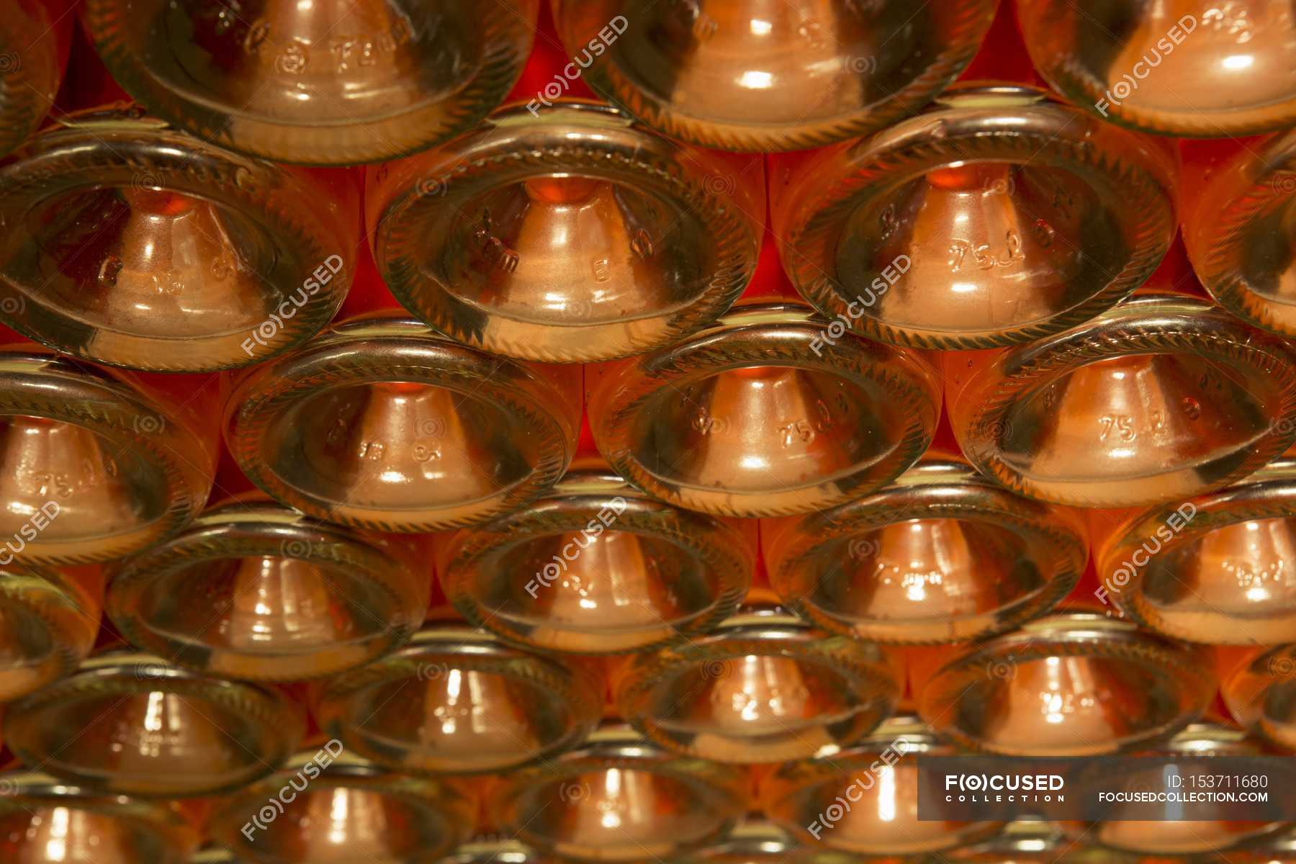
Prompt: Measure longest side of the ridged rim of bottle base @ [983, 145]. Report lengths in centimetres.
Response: 8.1

